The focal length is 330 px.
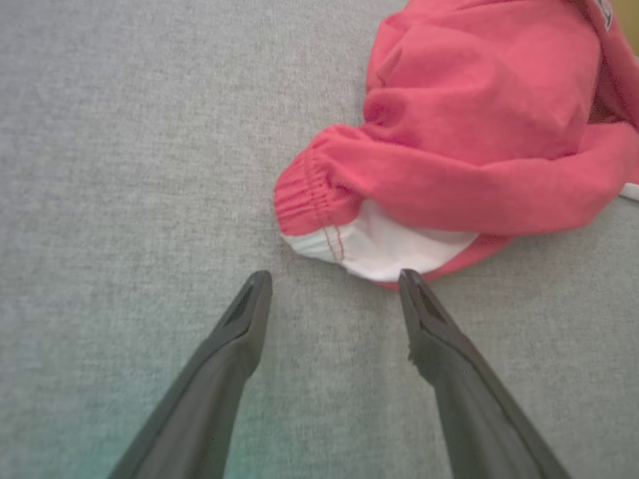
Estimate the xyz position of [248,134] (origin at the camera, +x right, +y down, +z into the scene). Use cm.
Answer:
(-2.8, -4.1, 13.1)

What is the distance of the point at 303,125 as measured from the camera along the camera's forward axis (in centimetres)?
14.1

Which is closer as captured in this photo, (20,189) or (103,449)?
(103,449)

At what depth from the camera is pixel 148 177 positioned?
0.113 m

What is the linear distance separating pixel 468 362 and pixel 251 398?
0.062 meters

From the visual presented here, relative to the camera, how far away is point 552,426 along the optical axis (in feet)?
0.381

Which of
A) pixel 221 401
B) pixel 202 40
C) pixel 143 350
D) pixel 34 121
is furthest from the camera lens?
pixel 202 40

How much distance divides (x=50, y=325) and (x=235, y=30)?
147mm

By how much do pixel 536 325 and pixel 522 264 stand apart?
0.088 feet

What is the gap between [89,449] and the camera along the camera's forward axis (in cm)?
8.0

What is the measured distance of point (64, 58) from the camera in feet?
0.418

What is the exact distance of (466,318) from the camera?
122 mm

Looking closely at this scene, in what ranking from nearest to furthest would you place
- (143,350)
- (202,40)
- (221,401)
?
(221,401)
(143,350)
(202,40)

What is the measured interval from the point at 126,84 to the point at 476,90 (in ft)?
0.419

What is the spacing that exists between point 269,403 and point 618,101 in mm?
243

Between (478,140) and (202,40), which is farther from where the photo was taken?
(202,40)

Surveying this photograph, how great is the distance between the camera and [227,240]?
0.364 feet

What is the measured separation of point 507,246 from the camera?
141 millimetres

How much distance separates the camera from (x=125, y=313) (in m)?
0.095

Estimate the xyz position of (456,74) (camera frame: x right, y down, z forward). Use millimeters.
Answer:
(45, -55, 107)

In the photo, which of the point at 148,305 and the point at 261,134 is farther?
the point at 261,134

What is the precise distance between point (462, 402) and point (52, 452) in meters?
0.099

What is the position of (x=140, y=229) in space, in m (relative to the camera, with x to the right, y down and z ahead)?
(-0.057, -0.003, 0.105)
